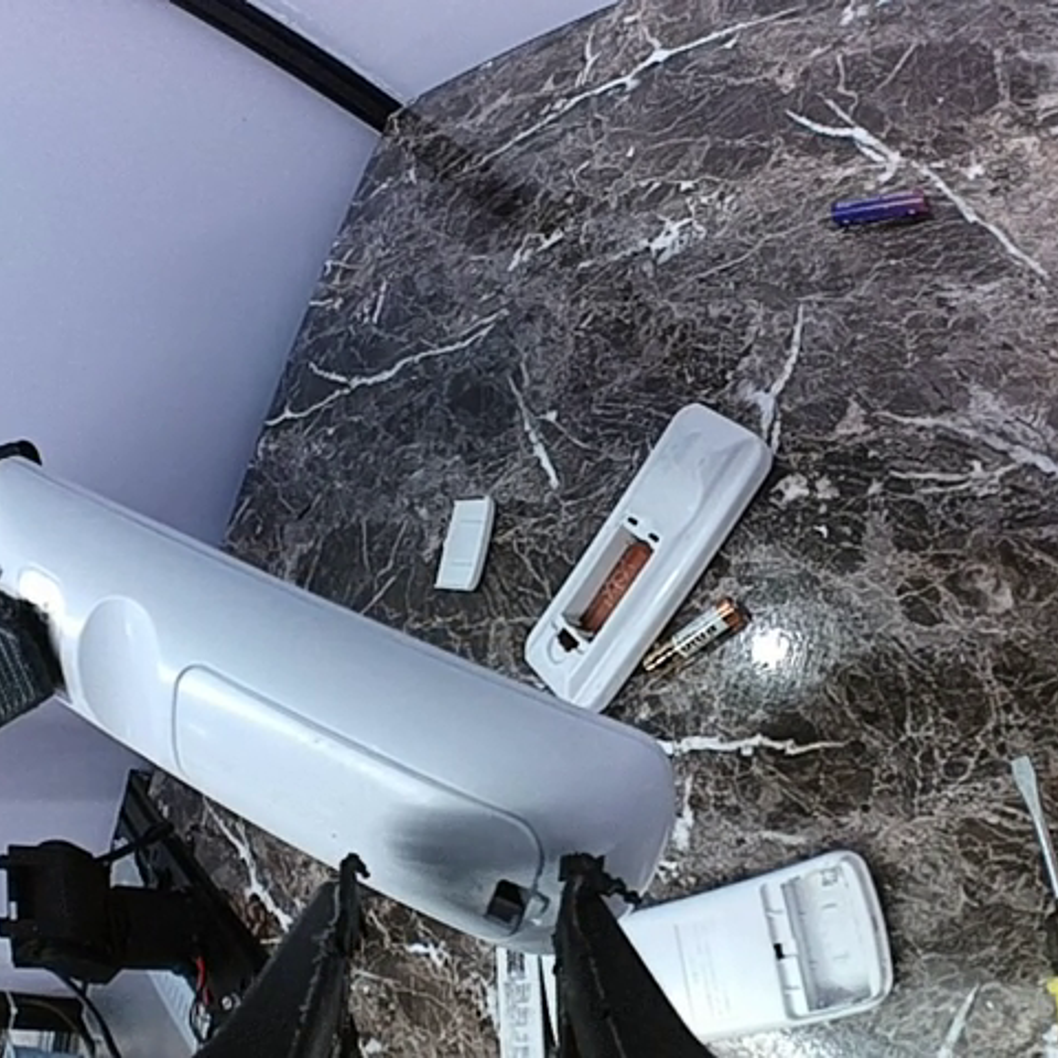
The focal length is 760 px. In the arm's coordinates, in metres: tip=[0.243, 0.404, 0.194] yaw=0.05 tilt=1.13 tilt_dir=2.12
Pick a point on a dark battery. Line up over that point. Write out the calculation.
Dark battery: at (898, 208)
Where the gripper would land: (493, 912)
Error right in the picture ~ 0.085 m
Error up in the picture ~ 0.238 m
Picture right, in the arm's axes = (cos(yaw), sin(yaw)) = (cos(0.05), sin(0.05)) = (0.999, 0.050)
Picture up, in the arm's axes = (-sin(yaw), cos(yaw)) = (-0.050, 0.999)
Move = error right * picture right + error up * picture up = 0.085 * (0.999, 0.050) + 0.238 * (-0.050, 0.999) = (0.073, 0.242) m
New position = tip + move = (0.243, 0.404) + (0.073, 0.242) = (0.316, 0.646) m
Distance to move = sqrt(0.073**2 + 0.242**2) = 0.253 m
Already lined up (within 0.02 m)? 0.253 >= 0.02, so no
